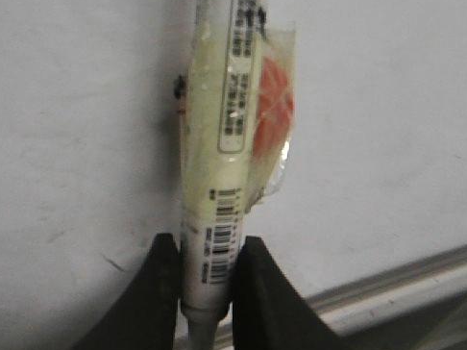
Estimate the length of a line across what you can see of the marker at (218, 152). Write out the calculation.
Real size: about 1.6 cm
Edge pixels: (182, 149), (252, 156)
Apparent size = sqrt((252 - 182)^2 + (156 - 149)^2) = 70 px
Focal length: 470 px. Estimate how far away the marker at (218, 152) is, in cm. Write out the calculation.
Distance = focal length * real size / apparent size = 470 * 1.6 / 70 = 10.7 cm
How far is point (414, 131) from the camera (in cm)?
16.6
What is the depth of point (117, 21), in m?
0.13
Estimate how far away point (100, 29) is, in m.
0.12
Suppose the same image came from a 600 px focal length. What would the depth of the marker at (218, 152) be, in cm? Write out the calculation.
Distance = focal length * real size / apparent size = 600 * 1.6 / 70 = 13.7 cm
